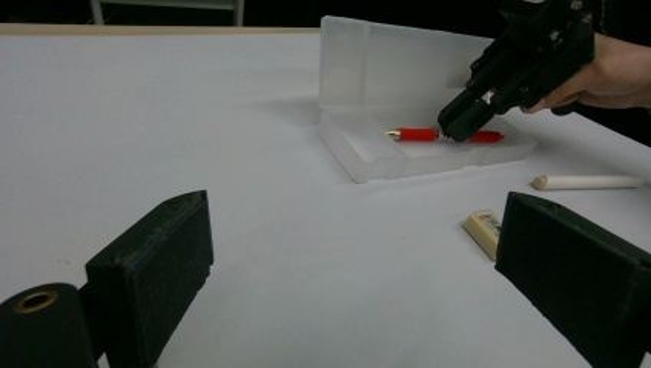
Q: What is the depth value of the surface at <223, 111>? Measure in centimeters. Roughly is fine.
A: 28 cm
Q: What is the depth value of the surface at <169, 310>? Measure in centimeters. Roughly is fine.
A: 7 cm
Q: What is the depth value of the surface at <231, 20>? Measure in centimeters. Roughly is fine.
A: 179 cm
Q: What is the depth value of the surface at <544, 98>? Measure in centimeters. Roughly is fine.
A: 30 cm
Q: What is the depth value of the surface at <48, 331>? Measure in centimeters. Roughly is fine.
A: 5 cm
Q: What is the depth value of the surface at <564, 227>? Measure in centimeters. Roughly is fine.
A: 8 cm
